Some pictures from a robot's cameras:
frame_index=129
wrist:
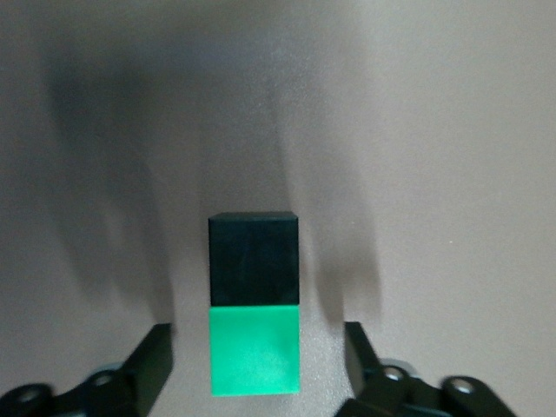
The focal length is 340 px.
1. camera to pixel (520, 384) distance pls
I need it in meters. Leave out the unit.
0.168
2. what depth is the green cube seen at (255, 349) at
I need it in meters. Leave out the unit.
0.124
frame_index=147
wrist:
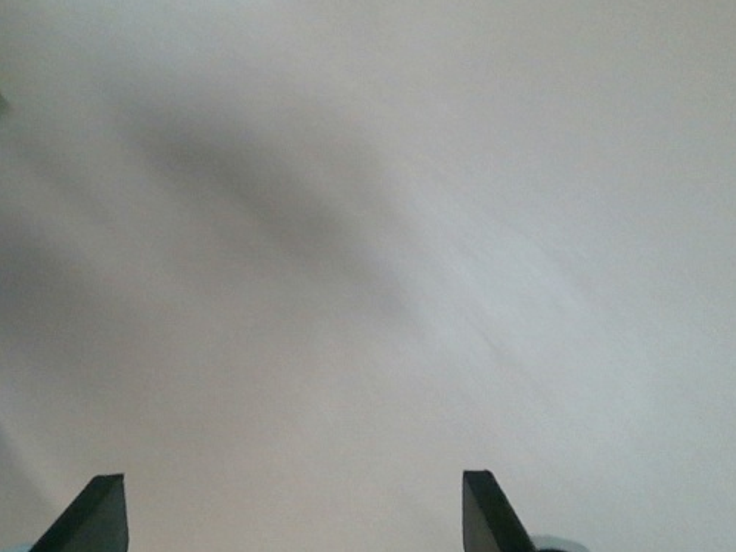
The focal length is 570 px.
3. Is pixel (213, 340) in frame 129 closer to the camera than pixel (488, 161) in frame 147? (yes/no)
yes
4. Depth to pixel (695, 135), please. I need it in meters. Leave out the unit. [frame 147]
0.344
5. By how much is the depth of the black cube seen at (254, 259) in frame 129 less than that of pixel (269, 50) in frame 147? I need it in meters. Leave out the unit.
0.221
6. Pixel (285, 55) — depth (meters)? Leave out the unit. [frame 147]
0.343
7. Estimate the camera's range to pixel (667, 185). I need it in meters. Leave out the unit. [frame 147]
0.349
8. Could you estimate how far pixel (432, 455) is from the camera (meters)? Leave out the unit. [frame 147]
0.377
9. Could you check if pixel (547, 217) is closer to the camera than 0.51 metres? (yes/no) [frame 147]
yes
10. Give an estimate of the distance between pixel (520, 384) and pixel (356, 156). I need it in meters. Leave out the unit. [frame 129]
0.142
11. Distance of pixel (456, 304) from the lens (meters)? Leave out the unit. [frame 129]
0.167
